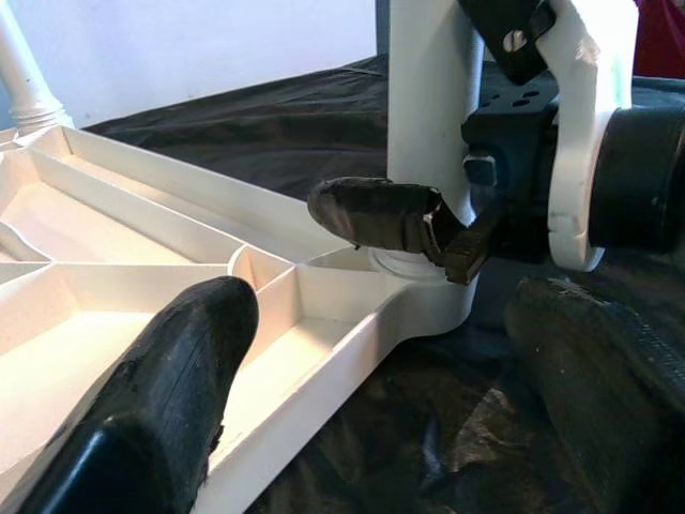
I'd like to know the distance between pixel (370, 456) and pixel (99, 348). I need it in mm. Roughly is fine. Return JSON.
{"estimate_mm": 139}

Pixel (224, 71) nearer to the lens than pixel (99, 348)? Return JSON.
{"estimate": false}

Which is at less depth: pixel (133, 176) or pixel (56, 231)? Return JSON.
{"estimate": "pixel (56, 231)"}

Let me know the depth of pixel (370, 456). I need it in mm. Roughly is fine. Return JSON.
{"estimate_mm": 157}

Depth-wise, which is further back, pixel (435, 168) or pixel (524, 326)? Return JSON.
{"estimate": "pixel (435, 168)"}

